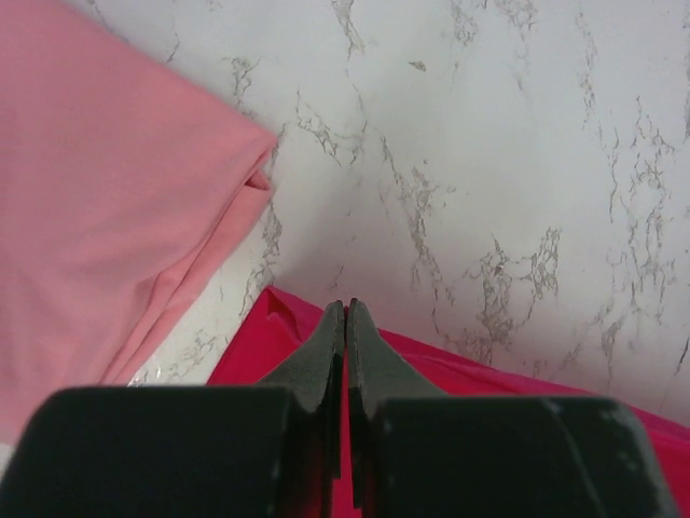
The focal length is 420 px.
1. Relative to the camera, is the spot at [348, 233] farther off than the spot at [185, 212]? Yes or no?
Yes.
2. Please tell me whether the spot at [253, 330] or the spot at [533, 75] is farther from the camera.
The spot at [533, 75].
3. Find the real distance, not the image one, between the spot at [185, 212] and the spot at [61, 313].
Around 7.8 centimeters.
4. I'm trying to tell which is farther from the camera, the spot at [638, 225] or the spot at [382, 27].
The spot at [638, 225].
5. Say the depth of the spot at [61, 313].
Around 20.6 centimeters.
